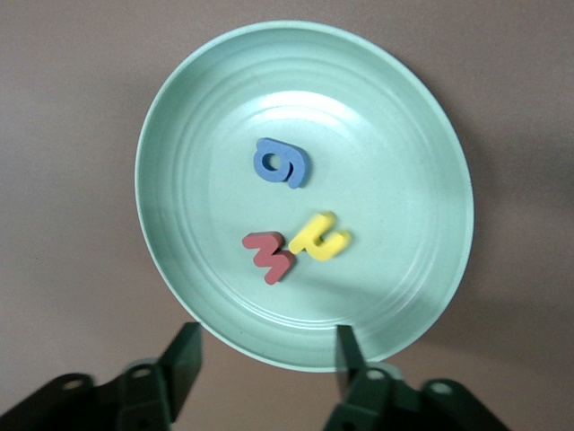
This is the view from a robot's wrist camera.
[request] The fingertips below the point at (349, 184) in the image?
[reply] yes
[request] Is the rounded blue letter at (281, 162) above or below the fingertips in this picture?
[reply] above
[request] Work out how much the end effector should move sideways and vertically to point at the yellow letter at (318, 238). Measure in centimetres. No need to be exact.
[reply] right by 3 cm, up by 5 cm
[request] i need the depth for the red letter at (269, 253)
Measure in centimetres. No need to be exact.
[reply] 22 cm
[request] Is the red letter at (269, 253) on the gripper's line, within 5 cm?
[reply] yes
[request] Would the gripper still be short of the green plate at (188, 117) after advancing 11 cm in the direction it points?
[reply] no
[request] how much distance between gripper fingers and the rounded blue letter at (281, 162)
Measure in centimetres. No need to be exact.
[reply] 10 cm
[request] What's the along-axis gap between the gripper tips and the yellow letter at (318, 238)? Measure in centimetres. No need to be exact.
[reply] 5 cm
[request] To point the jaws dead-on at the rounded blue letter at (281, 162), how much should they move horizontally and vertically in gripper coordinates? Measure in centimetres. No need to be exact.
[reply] right by 1 cm, up by 9 cm
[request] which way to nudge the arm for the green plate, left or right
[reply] left
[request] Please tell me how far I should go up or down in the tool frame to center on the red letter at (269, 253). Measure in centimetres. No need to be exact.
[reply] up by 4 cm
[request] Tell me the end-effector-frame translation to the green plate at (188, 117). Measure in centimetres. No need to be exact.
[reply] left by 5 cm, up by 12 cm, forward by 6 cm
